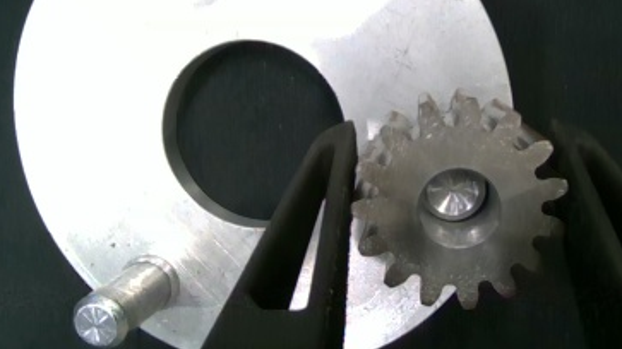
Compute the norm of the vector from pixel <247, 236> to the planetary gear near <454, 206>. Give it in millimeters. 68
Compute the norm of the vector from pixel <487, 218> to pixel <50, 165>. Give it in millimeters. 121
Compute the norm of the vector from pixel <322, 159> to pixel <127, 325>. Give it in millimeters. 73
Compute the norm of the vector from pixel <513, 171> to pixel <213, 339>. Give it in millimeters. 59
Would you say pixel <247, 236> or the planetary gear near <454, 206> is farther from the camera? pixel <247, 236>
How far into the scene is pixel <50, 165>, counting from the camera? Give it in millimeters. 165
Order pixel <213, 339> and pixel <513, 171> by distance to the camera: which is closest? pixel <213, 339>
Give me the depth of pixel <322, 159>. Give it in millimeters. 108
